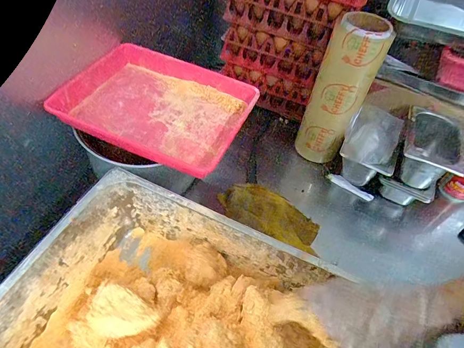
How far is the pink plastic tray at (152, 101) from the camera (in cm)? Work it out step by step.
Endpoints: (62, 85), (228, 148)
Actual size: about 33.1 cm
Size in the image = sqrt((228 - 62)^2 + (148 - 85)^2) = 178 px
Focal length: about 320 px
Depth = focal length * actual size / size in the image = 320 * 33.1 / 178 = 59.5 cm
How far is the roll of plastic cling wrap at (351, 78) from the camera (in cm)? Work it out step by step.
Endpoints: (373, 13), (304, 159)
Actual size: about 34.0 cm
Size in the image = sqrt((373 - 304)^2 + (159 - 13)^2) = 161 px
Depth = focal length * actual size / size in the image = 320 * 34.0 / 161 = 67.6 cm
